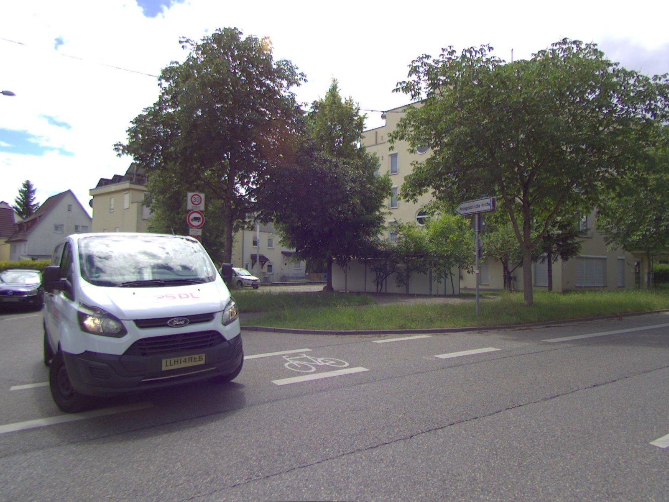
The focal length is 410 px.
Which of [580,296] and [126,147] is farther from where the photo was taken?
[580,296]

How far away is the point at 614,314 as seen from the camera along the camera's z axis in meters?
12.7

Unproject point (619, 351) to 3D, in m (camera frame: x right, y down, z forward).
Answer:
(4.80, 1.63, 7.19)

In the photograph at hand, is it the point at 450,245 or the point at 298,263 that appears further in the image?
the point at 298,263

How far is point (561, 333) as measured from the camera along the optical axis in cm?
910

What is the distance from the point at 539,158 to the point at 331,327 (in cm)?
923

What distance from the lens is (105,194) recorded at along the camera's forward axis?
129 ft

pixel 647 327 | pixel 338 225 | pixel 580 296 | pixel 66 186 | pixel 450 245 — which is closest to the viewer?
pixel 647 327

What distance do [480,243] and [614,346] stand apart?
795 inches

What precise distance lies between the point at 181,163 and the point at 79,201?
45.7 m

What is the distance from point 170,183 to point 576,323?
1627cm

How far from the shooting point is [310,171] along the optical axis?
1539 centimetres

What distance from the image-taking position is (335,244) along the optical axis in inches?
845

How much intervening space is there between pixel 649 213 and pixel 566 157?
727 centimetres

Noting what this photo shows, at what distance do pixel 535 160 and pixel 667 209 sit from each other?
7389 mm

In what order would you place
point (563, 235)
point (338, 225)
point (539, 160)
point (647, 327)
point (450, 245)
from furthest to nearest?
point (563, 235) > point (338, 225) > point (450, 245) > point (539, 160) > point (647, 327)

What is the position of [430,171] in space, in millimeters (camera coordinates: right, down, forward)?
(2849, -2291, 12516)

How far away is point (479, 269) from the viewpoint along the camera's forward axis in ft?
102

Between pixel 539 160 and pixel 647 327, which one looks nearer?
pixel 647 327

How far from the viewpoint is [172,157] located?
1471 cm

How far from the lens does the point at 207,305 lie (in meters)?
4.64

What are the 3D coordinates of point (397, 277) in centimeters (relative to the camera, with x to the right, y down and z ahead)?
(332, 133, 2205)

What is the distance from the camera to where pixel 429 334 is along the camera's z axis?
888cm
